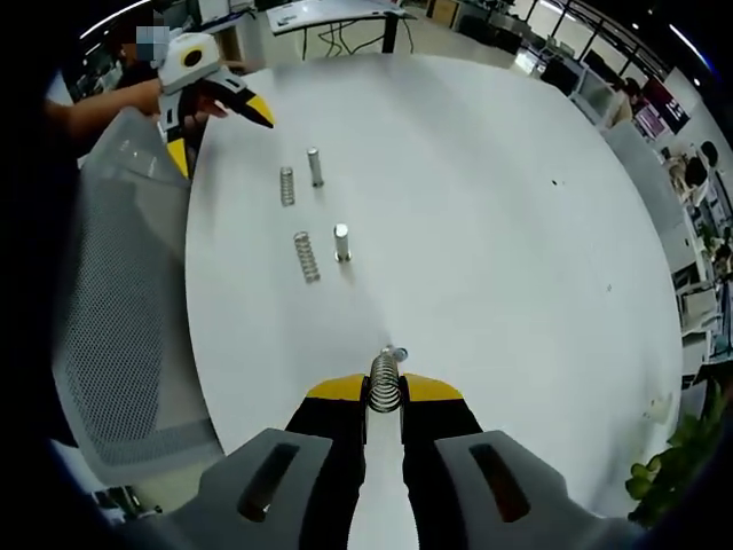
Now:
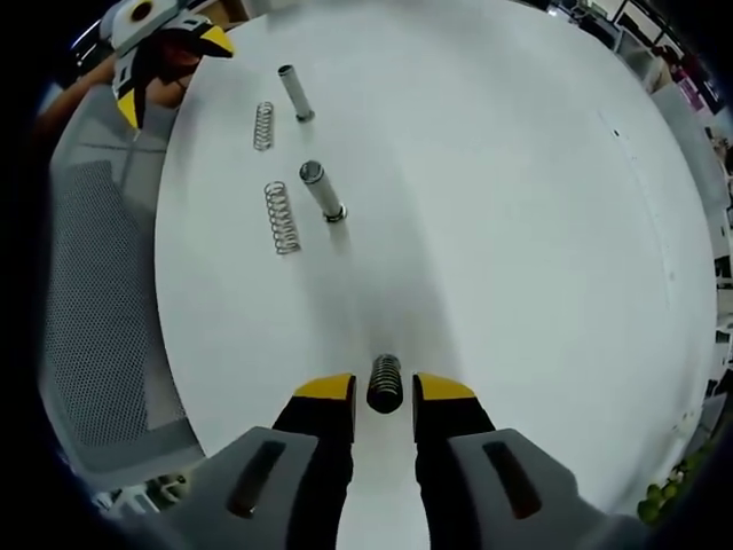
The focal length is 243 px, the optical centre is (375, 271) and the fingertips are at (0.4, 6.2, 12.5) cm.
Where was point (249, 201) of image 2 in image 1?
[276, 246]
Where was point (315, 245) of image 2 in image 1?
[331, 277]
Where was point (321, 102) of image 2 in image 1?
[331, 171]
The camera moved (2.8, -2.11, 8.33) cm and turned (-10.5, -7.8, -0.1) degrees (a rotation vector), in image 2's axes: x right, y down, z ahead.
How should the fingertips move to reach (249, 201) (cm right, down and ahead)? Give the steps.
Same point in image 1: (276, 246)
Lens distortion: too large to triangulate
Estimated depth ~ 16.4 cm
Right of the camera ~ -9.8 cm
Down from the camera ~ -5.4 cm
From the fingertips = (right, down, depth) - fingertips = (-9.8, -5.4, 16.4) - (0.4, 6.2, 12.5) = (-10.2, -11.6, 3.9) cm
Between the fingers? no
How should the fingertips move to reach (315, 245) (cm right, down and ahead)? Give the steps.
Same point in image 1: (331, 277)
Lens distortion: small
Corrected for the turn = (331, 277) rotated by (10.5, 7.8, 0.1) degrees = (364, 232)
Disparity in x = 364 - 315 = 49 px
Pixels from centre = 364 - 375 = -11 px
Depth = (focal length * move right - pixels from centre * move ahead) / disparity = (243 * 2.8 - (-11) * 8.33) / 49 = (680.4 - (-91.63)) / 49 = 772.03 / 49 = 15.8 cm
Right of the camera = (x - centre x) * depth / focal length = (315 - 375) * 15.8 / 243 = -3.9 cm
Down from the camera = (y - centre y) * depth / focal length = (245 - 271) * 15.8 / 243 = -1.7 cm
From the fingertips = (right, down, depth) - fingertips = (-3.9, -1.7, 15.8) - (0.4, 6.2, 12.5) = (-4.3, -7.9, 3.3) cm
Between the fingers? no
